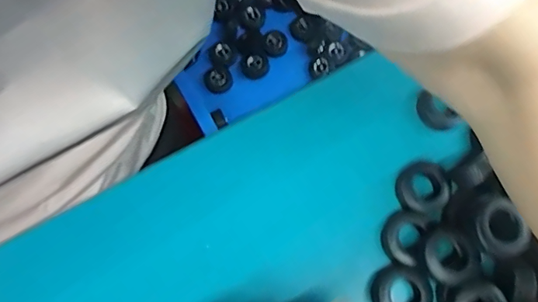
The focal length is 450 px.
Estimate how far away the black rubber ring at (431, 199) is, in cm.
32.1
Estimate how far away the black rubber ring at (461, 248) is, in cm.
29.2
